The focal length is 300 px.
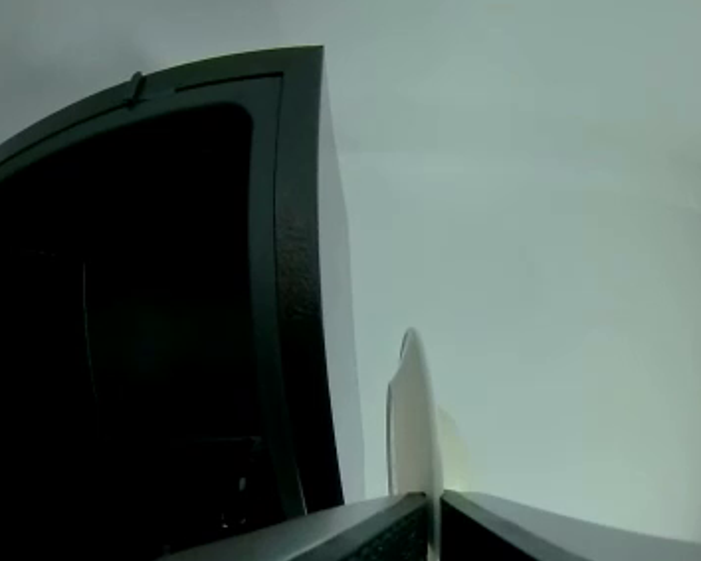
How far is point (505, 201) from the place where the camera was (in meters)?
0.62

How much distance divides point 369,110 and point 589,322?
699 millimetres

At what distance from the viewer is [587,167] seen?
24.41 inches

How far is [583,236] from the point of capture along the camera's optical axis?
612 millimetres

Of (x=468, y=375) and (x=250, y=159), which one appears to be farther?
(x=468, y=375)

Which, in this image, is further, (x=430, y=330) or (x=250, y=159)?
(x=430, y=330)

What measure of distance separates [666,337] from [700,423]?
0.44m

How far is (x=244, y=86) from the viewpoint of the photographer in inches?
5.89

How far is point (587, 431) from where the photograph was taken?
551 mm

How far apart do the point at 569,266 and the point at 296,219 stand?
71.5 centimetres

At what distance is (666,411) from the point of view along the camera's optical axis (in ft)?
1.77

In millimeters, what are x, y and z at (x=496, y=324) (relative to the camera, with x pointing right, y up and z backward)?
(317, -89, -599)

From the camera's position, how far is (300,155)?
0.477 feet

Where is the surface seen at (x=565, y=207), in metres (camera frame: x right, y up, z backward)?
(0.509, 0.205, -0.619)

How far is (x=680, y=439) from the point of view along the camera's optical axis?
20.55 inches

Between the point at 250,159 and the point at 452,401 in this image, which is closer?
the point at 250,159

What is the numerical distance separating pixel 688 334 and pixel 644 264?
12.85 inches
